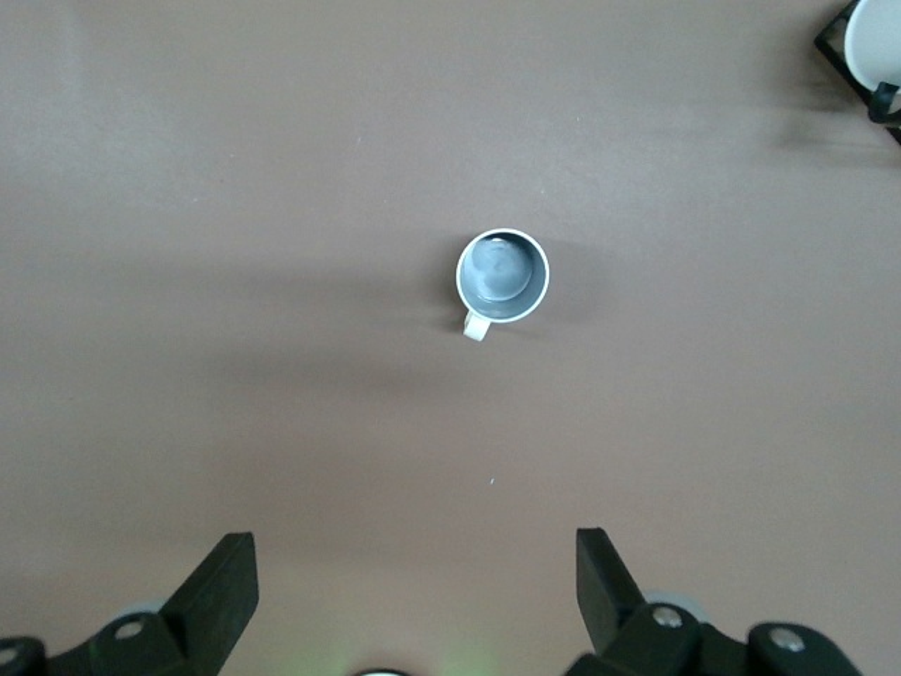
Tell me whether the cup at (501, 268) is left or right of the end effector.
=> I'm going with right.
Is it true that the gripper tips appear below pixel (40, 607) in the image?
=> No.
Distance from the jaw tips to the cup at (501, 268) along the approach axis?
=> Close to 42.1 cm.
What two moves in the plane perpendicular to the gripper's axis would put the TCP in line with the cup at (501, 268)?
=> Go 6.5 cm to the right and 8.7 cm up.
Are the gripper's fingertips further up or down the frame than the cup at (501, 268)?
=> The gripper's fingertips are further down in the frame.
